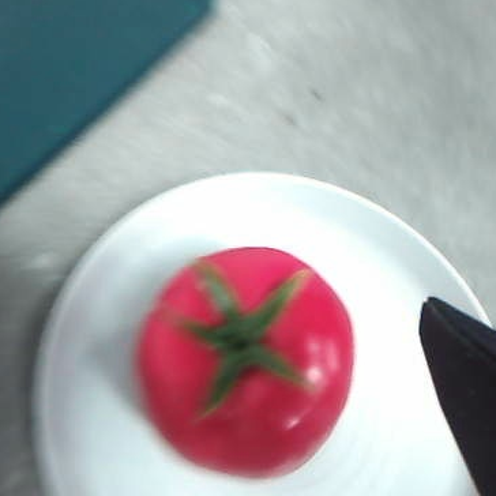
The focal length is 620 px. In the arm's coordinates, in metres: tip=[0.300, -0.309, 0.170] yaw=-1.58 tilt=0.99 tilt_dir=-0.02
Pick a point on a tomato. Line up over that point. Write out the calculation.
Tomato: pixel (245, 352)
Going straight down, the gripper lands at: (196, 437)
Gap right in the image ≈ 0.017 m
Gap up in the image ≈ 0.023 m
Image right, in the arm's axes = (cos(yaw), sin(yaw)) = (cos(-1.58), sin(-1.58)) = (-0.009, -1.000)
Image up, in the arm's axes = (-sin(yaw), cos(yaw)) = (1.000, -0.009)
Move = gap right × image right + gap up × image up = 0.017 × (-0.009, -1.000) + 0.023 × (1.000, -0.009) = (0.023, -0.017) m
Goal = tip + move = (0.300, -0.309) + (0.023, -0.017) = (0.323, -0.326) m
Length of the move = √(0.023² + (-0.017)²) = 0.029 m
Already lined up (within 0.02 m)? 0.029 ≥ 0.02, so no
